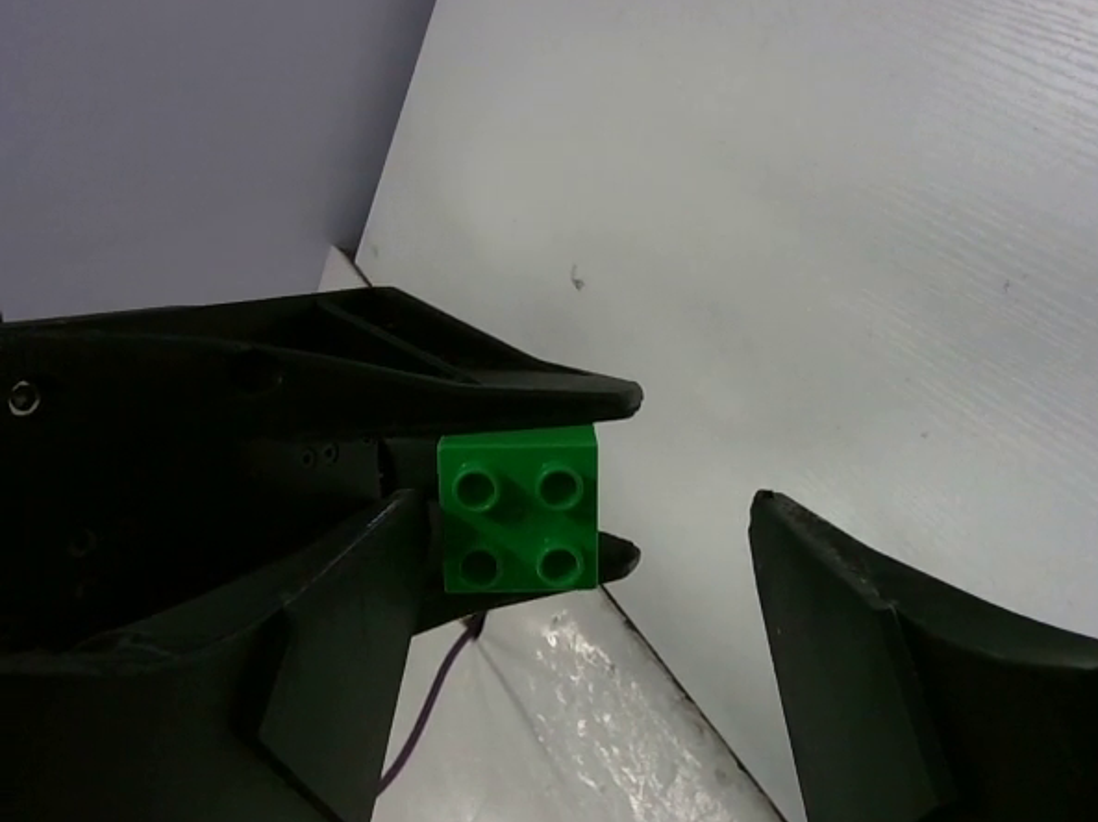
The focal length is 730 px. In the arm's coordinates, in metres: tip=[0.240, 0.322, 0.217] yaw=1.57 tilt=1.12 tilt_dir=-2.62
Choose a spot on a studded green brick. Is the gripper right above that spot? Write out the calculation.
Studded green brick: at (519, 511)
Where the gripper would land: (965, 467)
Error right in the image ≈ -0.009 m
Error up in the image ≈ -0.001 m
Image right, in the arm's axes = (cos(yaw), sin(yaw)) = (cos(1.57), sin(1.57)) = (0.001, 1.000)
Image up, in the arm's axes = (-sin(yaw), cos(yaw)) = (-1.000, 0.001)
Move = error right × image right + error up × image up = -0.009 × (0.001, 1.000) + (-0.001) × (-1.000, 0.001) = (0.001, -0.009) m
New position = tip + move = (0.240, 0.322) + (0.001, -0.009) = (0.241, 0.313) m
Distance to move = √(0.001² + (-0.009)²) = 0.009 m
Lined up (within 0.02 m)? 0.009 < 0.02, so yes
